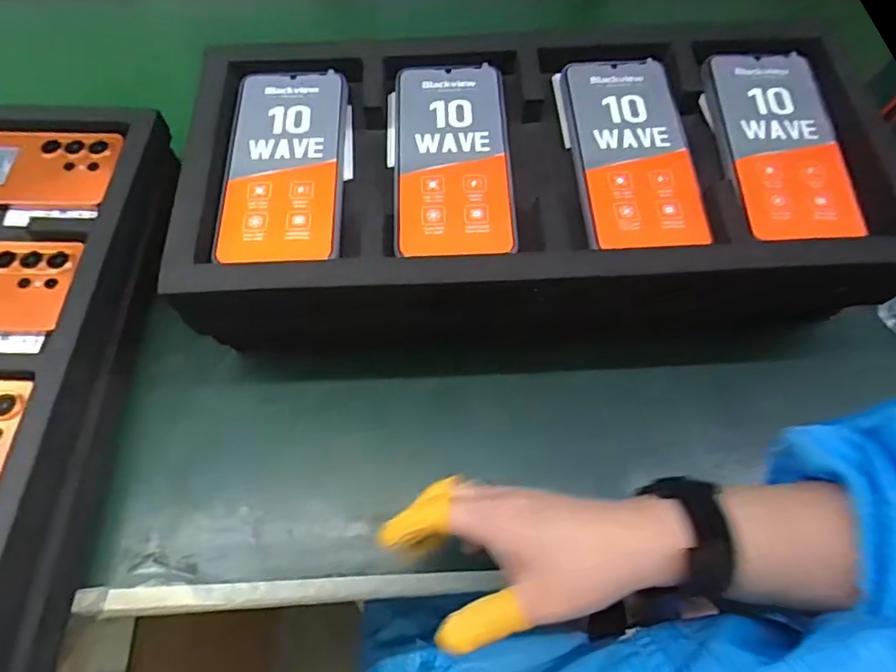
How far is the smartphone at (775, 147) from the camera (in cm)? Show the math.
Edge pixels: (749, 54), (810, 240)
Physical span parallel to the image plane ≈ 13.5 cm
Span in the image = sqrt((810 - 749)^2 + (240 - 54)^2) = 196 px
Focal length ≈ 570 px
Distance from the camera = focal length * physical span / span in the image = 570 * 13.5 / 196 = 39.3 cm
